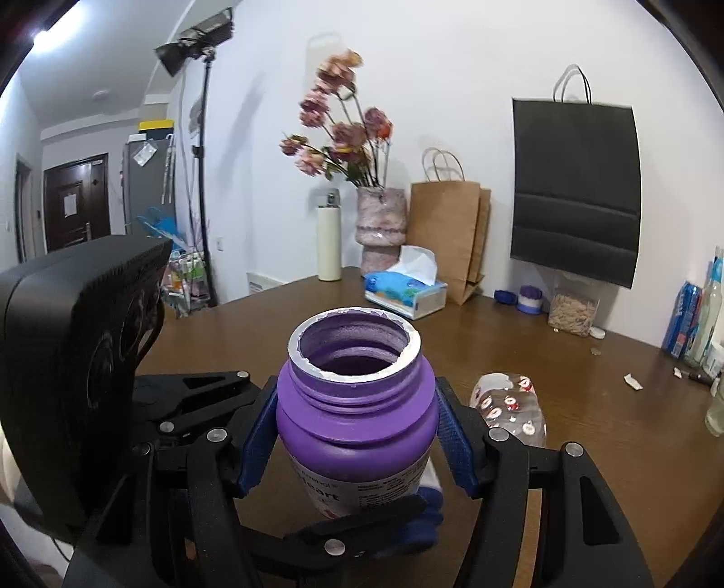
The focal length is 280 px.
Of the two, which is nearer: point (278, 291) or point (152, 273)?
point (152, 273)

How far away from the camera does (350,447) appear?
3.05 inches

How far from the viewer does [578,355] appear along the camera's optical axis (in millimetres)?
353

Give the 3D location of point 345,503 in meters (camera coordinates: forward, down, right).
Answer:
(0.092, 0.079, -0.005)

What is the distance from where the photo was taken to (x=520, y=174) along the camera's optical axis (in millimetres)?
401

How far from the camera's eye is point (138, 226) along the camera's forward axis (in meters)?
1.908

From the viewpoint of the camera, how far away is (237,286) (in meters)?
1.530

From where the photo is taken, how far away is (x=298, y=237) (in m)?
1.041

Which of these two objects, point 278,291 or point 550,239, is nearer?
point 550,239

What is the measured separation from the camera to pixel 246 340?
42.0 cm

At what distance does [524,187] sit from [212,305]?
3.367ft

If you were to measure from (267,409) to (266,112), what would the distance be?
129.3 cm

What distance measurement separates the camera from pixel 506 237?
55.1 centimetres

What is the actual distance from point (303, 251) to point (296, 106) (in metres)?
0.588

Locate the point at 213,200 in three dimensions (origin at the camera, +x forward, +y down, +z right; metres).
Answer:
(1.496, -0.670, -0.911)

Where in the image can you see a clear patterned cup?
(512, 407)

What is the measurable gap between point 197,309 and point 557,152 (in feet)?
6.496

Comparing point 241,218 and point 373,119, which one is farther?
point 241,218
